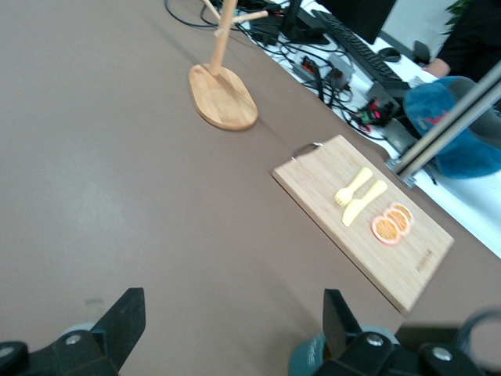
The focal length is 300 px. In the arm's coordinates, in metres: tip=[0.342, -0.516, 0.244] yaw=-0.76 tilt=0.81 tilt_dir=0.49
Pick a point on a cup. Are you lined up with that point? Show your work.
Cup: pixel (307, 362)
Spot straight below the gripper: (179, 371)
Error right in the picture ≈ 0.139 m
Error up in the picture ≈ 0.006 m
Picture right, in the arm's axes = (cos(yaw), sin(yaw)) = (cos(-0.76), sin(-0.76)) = (0.725, -0.689)
Picture up, in the arm's axes = (-sin(yaw), cos(yaw)) = (0.689, 0.725)
Move = error right * picture right + error up * picture up = 0.139 * (0.725, -0.689) + 0.006 * (0.689, 0.725) = (0.105, -0.091) m
Goal = tip + move = (0.342, -0.516) + (0.105, -0.091) = (0.447, -0.607) m
Length of the move = sqrt(0.105^2 + (-0.091)^2) = 0.139 m
Lined up (within 0.02 m)? 0.139 >= 0.02, so no
